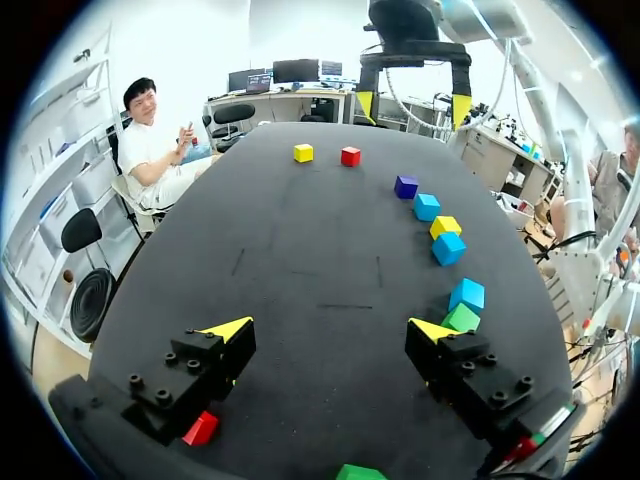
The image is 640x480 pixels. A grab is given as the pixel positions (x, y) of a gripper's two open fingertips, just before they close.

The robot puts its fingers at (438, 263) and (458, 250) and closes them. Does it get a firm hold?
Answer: Yes

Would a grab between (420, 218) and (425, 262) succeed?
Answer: No

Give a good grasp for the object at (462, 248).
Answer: [[417, 239], [468, 249]]

